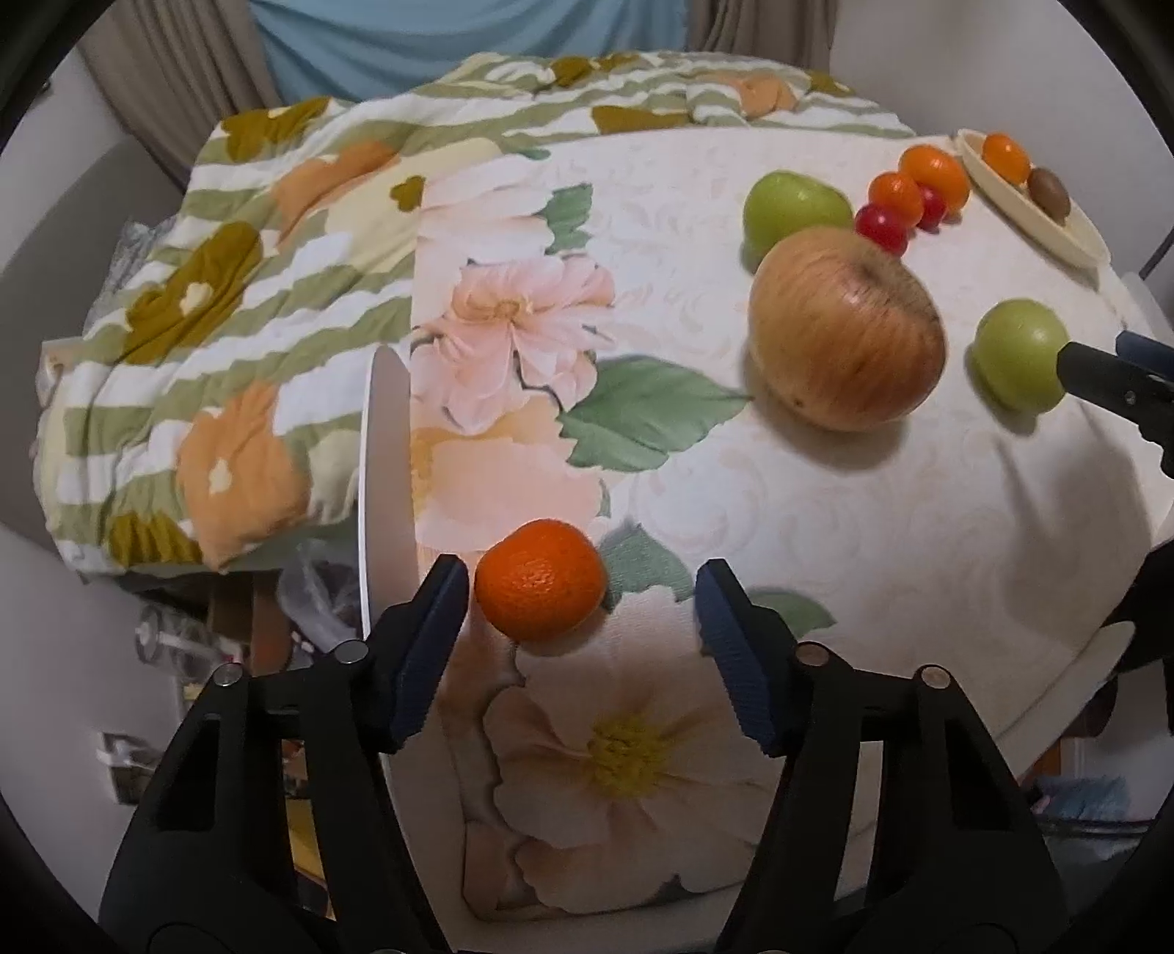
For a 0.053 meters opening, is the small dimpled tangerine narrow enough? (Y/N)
Y

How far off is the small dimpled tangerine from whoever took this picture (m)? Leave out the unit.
0.109

